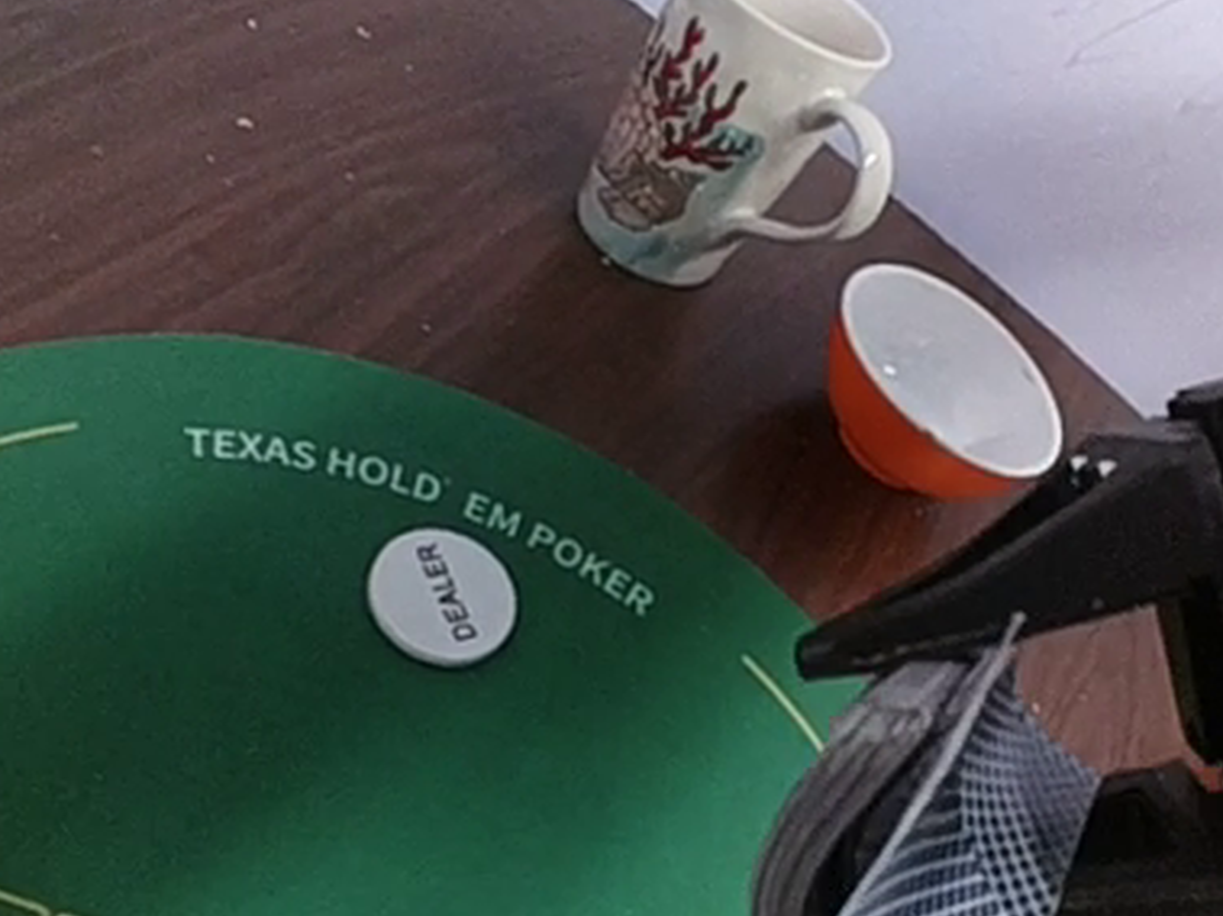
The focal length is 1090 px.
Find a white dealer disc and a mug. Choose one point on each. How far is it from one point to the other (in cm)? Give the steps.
White dealer disc: pixel (440, 595), depth ≈ 32.7 cm
Mug: pixel (763, 53), depth ≈ 37.2 cm
Difference across the image ≈ 22.7 cm
Depth difference = 37.2 - 32.7 = 4.5 cm
Total distance = √(difference across the image² + depth difference²) = √(22.7² + 4.5²) = 23.1 cm
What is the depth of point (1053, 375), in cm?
61.9
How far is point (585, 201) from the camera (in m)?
0.465
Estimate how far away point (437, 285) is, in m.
0.408
